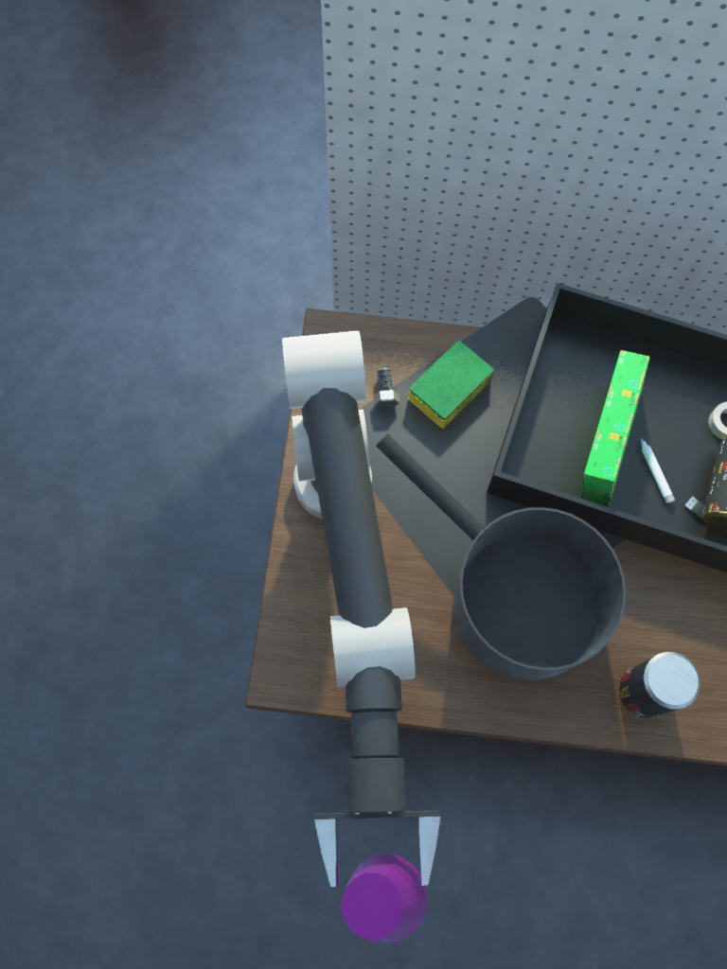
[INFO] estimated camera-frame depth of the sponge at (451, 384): 135 centimeters
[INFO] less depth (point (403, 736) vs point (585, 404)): point (585, 404)
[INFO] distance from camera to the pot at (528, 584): 129 centimeters
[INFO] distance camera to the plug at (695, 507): 132 centimeters
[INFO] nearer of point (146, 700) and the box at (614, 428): the box at (614, 428)
